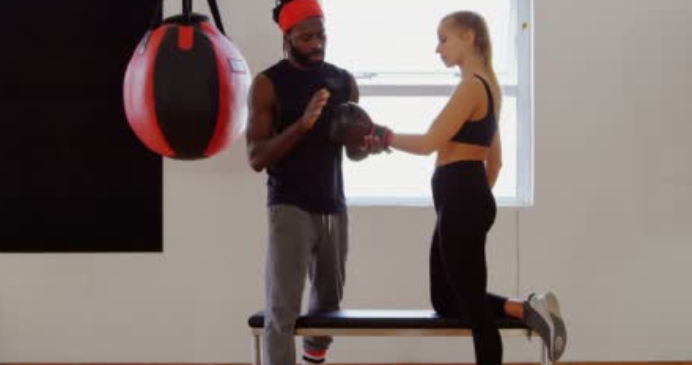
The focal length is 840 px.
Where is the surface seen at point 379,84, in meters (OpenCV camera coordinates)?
(0.15, -0.45, 3.81)

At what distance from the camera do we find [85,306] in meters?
3.75

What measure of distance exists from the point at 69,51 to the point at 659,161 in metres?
2.64

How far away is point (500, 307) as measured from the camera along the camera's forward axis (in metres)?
2.80

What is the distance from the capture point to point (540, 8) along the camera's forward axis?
3.66 meters

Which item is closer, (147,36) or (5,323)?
(147,36)

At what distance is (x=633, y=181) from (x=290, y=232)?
169cm

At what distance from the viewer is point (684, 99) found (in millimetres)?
3640

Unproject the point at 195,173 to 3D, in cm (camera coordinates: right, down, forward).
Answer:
(-66, -4, 373)

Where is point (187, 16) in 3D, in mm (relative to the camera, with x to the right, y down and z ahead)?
(-508, -535, 2745)

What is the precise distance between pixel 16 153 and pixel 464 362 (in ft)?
7.10

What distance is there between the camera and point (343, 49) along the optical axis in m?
3.87

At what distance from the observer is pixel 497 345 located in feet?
8.79

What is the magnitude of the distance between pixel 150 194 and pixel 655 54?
2311 mm

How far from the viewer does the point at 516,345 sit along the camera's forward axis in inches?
144

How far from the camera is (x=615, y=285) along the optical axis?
143 inches

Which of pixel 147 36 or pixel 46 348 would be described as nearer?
pixel 147 36

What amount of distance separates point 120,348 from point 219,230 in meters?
0.67

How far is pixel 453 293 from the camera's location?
280 centimetres

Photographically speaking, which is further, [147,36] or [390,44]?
[390,44]

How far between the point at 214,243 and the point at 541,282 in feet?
4.75
